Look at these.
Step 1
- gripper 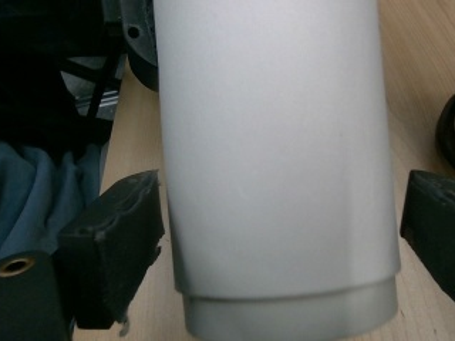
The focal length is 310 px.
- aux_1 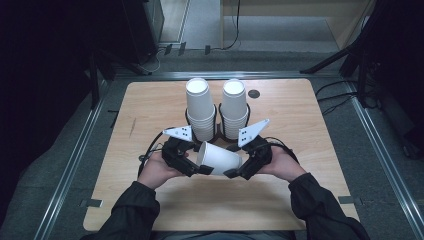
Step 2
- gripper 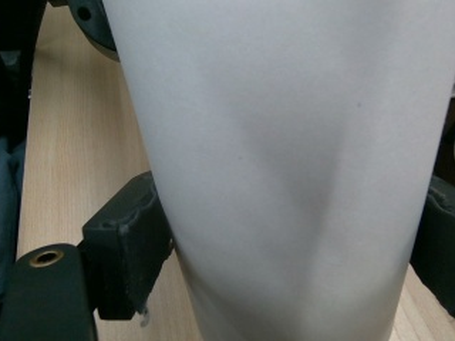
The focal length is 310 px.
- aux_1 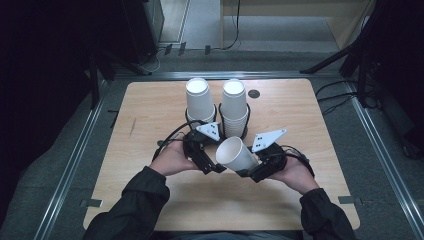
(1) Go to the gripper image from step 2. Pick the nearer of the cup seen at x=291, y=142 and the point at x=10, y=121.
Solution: The cup seen at x=291, y=142
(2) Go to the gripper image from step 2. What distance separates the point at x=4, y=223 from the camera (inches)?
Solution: 9.2in
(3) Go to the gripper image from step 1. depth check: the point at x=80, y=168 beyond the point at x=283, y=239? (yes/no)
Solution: Yes
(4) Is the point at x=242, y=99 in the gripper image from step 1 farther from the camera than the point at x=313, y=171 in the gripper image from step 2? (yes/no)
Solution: Yes
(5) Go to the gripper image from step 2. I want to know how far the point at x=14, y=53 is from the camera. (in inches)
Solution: 12.9in
